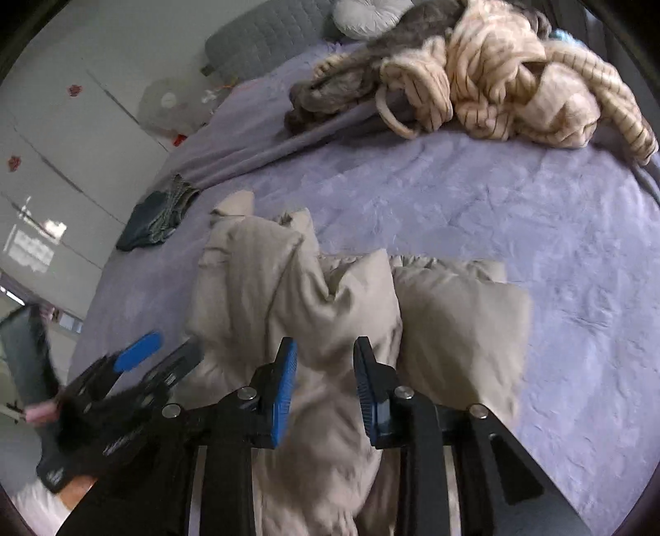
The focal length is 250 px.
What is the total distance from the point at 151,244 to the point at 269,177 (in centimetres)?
40.1

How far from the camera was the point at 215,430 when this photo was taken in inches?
2.35

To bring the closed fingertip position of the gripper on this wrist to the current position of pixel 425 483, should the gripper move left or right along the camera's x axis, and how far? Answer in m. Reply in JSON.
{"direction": "right", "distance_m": 0.023}

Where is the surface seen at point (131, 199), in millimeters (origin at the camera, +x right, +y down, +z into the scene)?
(-1263, -522, 1231)

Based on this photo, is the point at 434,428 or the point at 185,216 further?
the point at 185,216

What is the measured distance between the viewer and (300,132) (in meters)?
0.439

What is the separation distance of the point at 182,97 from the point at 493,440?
1.902 meters

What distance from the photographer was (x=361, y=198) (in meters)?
0.325

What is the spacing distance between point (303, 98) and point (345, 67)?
0.094 meters

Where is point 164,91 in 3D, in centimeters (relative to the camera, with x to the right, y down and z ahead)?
(-103.1, -120.5, 103.0)

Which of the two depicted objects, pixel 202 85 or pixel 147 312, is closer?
pixel 147 312

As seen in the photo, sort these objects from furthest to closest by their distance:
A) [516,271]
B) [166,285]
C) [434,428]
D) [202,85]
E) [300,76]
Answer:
1. [202,85]
2. [300,76]
3. [166,285]
4. [516,271]
5. [434,428]

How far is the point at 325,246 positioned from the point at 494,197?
218mm

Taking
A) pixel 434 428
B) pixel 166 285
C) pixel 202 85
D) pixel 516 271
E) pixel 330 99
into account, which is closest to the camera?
pixel 434 428

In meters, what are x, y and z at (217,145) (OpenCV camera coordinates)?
(-0.332, -0.413, 0.650)

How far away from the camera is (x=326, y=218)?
1.095 ft

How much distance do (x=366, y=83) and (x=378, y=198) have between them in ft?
0.603

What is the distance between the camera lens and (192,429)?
62 millimetres

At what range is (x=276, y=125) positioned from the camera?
54.6 cm

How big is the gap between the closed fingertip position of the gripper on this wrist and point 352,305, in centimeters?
3.0

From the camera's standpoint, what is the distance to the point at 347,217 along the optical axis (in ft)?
1.047

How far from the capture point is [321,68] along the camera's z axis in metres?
0.342

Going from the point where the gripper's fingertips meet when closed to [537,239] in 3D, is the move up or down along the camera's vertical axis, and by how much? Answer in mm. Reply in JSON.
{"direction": "up", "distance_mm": 76}

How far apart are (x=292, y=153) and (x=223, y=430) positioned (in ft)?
1.657

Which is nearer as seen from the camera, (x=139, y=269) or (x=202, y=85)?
(x=139, y=269)

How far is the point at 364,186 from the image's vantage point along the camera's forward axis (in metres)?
0.335

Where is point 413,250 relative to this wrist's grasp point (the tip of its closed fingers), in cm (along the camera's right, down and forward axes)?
(9.4, -6.8, 12.9)
